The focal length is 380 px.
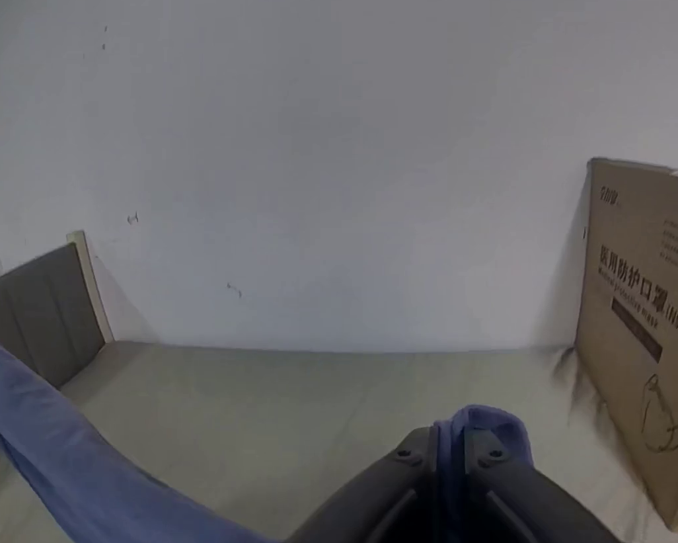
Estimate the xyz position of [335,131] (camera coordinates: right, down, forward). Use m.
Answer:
(-0.020, -0.322, 0.844)

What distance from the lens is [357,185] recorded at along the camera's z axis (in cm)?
87.1

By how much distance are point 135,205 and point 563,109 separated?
118.6cm

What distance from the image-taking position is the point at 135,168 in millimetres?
1023

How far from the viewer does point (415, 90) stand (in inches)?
30.19

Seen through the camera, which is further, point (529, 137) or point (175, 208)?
point (175, 208)

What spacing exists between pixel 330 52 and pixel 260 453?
853 mm

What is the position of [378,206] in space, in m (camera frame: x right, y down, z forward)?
(0.089, -0.152, 0.875)

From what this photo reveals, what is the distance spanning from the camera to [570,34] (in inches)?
24.30

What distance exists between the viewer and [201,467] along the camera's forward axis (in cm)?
63.6

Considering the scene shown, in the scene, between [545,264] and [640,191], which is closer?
[640,191]

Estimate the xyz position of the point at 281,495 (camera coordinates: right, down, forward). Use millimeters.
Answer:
(-117, 365, 561)

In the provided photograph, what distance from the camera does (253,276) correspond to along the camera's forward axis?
1.023m

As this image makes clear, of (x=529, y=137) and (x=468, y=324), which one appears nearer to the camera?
(x=529, y=137)

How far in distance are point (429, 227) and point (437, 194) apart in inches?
3.19

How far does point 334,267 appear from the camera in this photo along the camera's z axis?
0.953 metres

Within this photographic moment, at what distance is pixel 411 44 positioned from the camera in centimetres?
73.3

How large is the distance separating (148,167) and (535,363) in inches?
46.45

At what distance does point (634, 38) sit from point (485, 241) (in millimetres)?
630

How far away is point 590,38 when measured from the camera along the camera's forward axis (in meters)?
0.604

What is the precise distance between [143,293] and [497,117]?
3.778 ft
